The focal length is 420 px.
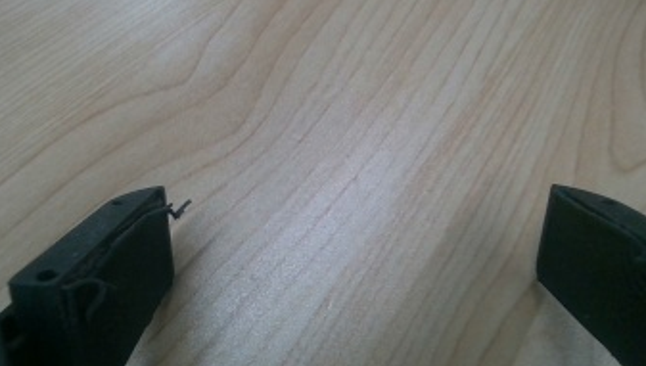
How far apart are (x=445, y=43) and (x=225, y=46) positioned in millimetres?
72

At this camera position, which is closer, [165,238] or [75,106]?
[165,238]

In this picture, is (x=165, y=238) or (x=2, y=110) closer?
(x=165, y=238)

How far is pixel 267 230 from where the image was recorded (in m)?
0.104

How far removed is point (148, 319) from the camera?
7.8cm

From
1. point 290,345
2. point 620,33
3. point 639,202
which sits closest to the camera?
point 290,345

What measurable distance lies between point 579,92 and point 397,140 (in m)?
0.062

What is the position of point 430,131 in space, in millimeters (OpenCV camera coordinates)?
(31, -15, 121)

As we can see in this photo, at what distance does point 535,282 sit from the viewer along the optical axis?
0.335 feet

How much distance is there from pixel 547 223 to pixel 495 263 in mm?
21

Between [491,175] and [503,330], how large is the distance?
4.1 cm

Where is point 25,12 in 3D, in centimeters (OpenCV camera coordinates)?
(-10.0, -5.7, 13.5)

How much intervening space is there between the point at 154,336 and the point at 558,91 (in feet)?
0.436

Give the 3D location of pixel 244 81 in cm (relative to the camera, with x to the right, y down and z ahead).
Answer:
(-2.4, -3.1, 12.6)

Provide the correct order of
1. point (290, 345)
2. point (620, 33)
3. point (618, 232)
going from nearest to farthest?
point (618, 232), point (290, 345), point (620, 33)

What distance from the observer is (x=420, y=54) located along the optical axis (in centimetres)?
13.4

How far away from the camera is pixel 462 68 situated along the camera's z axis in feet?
0.435

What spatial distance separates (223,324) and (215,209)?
29mm

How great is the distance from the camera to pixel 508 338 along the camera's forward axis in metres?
0.096

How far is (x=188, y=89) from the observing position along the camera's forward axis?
0.405 ft

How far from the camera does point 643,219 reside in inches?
2.85

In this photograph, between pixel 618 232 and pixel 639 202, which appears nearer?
pixel 618 232

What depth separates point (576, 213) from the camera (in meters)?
0.079
